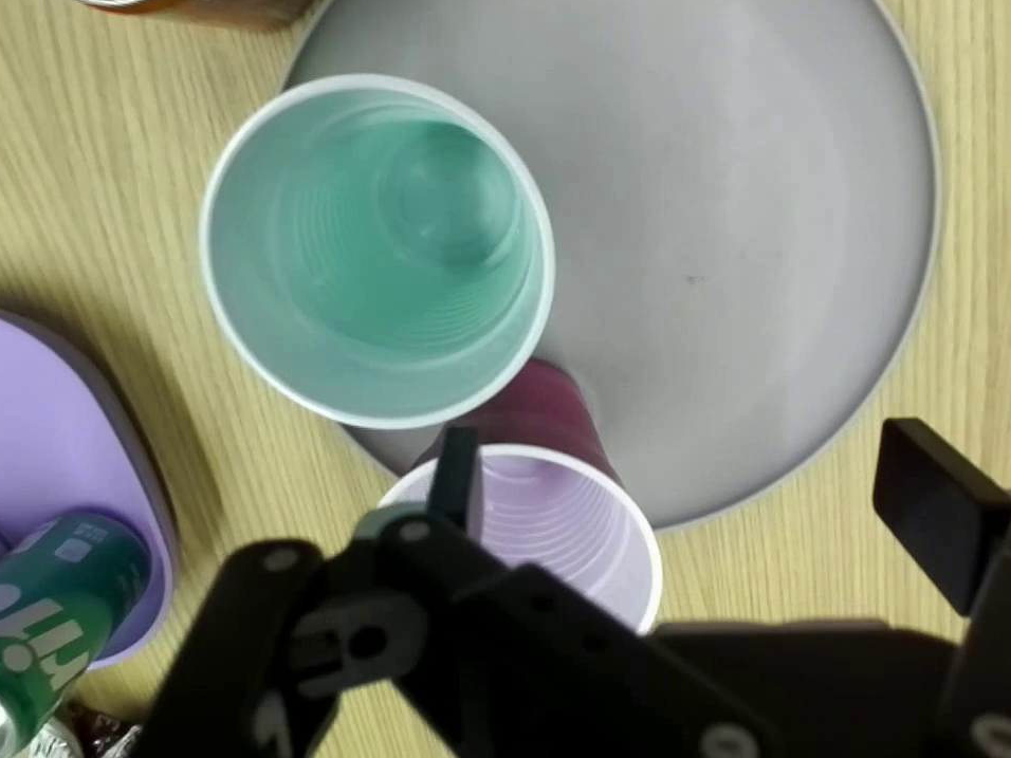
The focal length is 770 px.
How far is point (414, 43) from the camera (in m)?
0.288
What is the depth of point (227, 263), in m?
0.207
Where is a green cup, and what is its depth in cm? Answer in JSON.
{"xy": [375, 230], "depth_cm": 30.3}
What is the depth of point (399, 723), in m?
0.414
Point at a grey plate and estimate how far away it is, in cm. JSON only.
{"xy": [714, 119], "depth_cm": 29.8}
